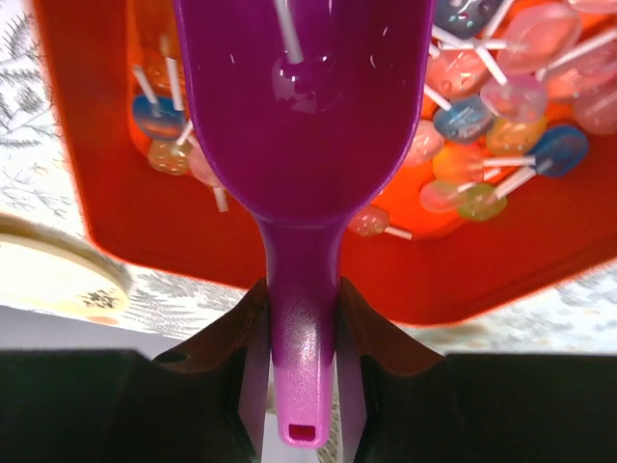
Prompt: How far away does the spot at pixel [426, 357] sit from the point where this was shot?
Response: I'd estimate 7.4 centimetres.

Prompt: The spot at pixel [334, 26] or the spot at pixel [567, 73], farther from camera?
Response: The spot at pixel [567, 73], it's more distant.

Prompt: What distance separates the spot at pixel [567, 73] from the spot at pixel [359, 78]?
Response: About 8.7 centimetres.

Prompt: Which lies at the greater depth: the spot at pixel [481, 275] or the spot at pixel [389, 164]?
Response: The spot at pixel [481, 275] is the farther one.

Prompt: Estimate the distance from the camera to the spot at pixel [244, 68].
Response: About 9.3 centimetres.

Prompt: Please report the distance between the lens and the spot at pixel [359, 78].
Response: I'd say 9.2 centimetres.

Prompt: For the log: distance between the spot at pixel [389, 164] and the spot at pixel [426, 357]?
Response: Somewhere around 4.8 centimetres.

